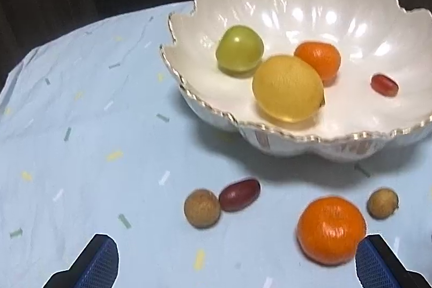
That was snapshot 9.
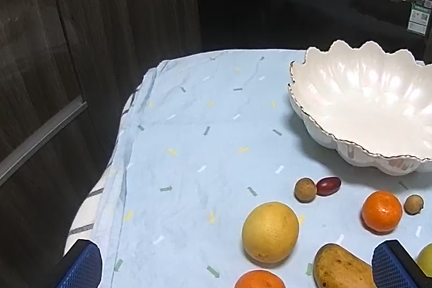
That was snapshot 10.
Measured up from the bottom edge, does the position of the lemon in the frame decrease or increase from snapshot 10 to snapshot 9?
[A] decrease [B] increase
B
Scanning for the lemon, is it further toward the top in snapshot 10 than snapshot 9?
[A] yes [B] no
B
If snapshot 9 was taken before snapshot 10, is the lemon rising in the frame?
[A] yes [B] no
B
